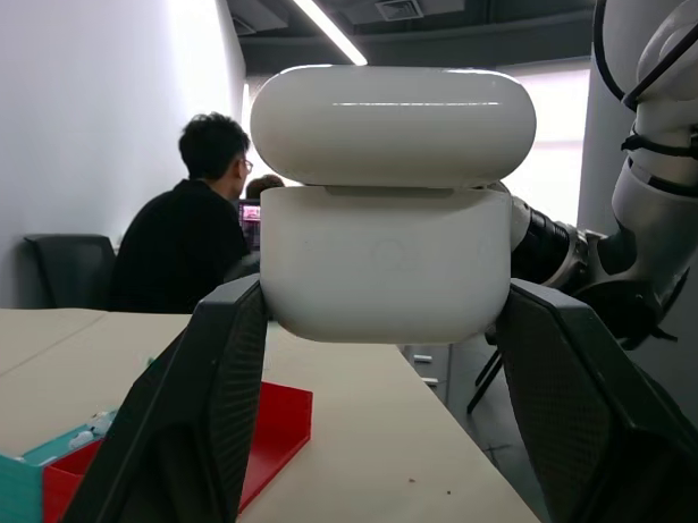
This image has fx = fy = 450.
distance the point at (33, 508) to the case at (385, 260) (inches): 10.1
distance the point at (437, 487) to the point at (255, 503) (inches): 5.0
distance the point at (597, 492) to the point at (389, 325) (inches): 1.7
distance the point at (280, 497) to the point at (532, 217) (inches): 10.4
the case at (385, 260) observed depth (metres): 0.088
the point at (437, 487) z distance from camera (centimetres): 31.7
